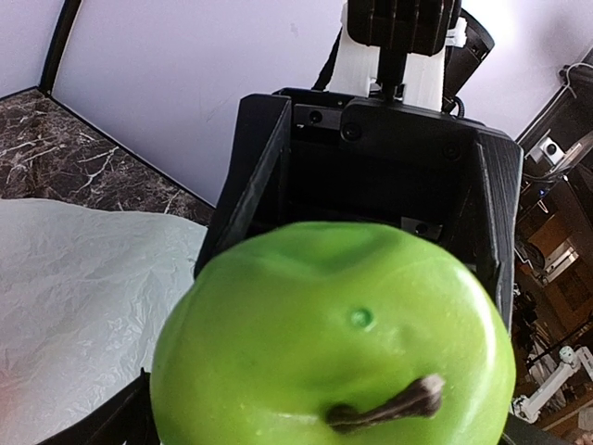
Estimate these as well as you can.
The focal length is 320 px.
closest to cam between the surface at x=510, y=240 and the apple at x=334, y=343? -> The apple at x=334, y=343.
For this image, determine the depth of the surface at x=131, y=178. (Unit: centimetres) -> 57.3cm.
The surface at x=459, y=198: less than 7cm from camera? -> No.
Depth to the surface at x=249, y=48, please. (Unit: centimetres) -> 55.1cm.
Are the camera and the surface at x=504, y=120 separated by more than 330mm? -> Yes.
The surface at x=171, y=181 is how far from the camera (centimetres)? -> 64.7cm.
